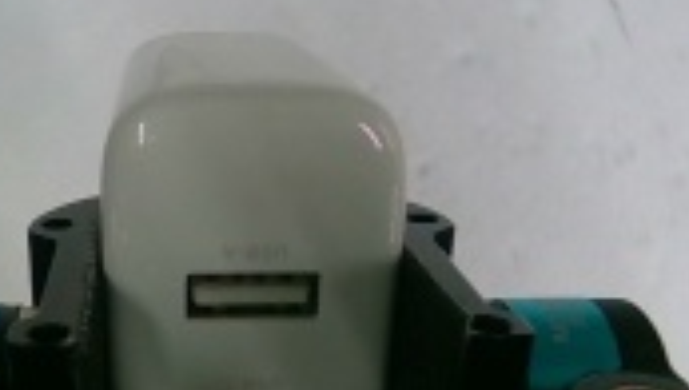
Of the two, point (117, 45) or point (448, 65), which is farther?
point (448, 65)

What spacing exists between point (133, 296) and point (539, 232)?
0.205 m

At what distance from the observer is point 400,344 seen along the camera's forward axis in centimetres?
9.9

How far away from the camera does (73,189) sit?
239 mm

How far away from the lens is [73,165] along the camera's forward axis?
23.8cm

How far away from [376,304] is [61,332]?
0.035m

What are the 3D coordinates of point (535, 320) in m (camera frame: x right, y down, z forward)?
(0.019, 0.013, 0.097)

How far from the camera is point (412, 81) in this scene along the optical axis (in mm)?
260

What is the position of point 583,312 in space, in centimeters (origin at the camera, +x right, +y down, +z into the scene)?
(2.4, 1.3, 9.8)

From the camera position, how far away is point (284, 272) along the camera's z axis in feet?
0.304

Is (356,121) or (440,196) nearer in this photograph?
(356,121)

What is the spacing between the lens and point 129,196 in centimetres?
8.8

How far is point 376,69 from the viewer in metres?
0.256

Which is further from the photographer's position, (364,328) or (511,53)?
(511,53)

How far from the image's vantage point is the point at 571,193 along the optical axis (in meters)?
0.279

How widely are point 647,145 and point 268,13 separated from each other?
0.392 ft
